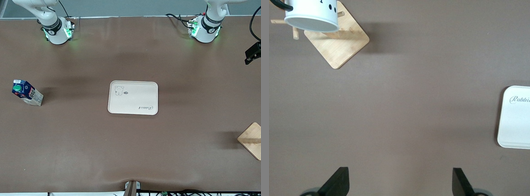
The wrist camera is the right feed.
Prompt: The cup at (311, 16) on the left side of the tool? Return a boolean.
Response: True

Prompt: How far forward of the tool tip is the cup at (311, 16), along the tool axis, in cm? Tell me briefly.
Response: Around 15.9 centimeters forward.

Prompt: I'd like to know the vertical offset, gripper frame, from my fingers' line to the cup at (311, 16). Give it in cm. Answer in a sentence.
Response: The cup at (311, 16) is 21.4 centimeters up.

